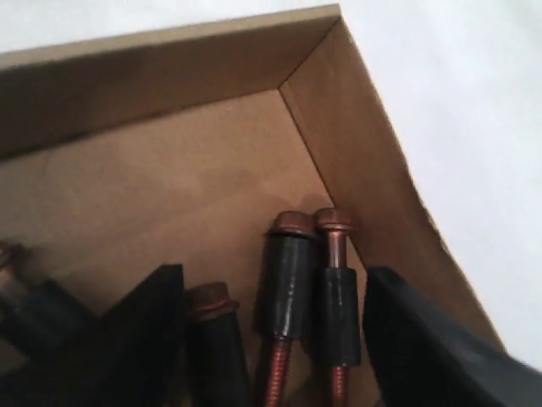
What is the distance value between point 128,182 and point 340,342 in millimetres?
91

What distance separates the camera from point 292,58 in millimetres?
158

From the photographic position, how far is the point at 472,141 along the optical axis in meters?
0.249

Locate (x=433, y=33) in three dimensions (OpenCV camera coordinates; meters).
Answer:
(0.098, -0.092, 0.256)

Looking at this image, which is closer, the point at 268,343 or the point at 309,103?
the point at 268,343

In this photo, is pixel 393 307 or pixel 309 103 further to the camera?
pixel 309 103

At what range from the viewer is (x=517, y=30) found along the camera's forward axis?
1.010 feet

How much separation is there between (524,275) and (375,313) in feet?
0.610

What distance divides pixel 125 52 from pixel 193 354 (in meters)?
0.090

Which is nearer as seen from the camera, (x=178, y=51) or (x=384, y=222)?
(x=178, y=51)

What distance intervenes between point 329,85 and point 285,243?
6.2cm

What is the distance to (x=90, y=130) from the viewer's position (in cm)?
13.9

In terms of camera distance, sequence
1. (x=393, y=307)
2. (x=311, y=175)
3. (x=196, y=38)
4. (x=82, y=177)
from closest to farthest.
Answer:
(x=393, y=307)
(x=196, y=38)
(x=82, y=177)
(x=311, y=175)

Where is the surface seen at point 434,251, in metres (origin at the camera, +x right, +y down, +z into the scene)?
(0.056, 0.023, 0.146)

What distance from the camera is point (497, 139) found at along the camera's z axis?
262 millimetres

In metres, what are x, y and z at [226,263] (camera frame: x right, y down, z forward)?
(-0.017, 0.028, 0.153)

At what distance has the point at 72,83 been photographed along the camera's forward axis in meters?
0.108

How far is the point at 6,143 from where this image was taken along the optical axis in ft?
0.401

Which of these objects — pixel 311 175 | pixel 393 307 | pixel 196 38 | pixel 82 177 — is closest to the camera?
pixel 393 307

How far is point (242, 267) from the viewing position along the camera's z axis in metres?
0.155

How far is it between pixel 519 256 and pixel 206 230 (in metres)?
0.191

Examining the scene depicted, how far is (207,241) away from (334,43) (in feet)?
0.275

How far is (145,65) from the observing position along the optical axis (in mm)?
116
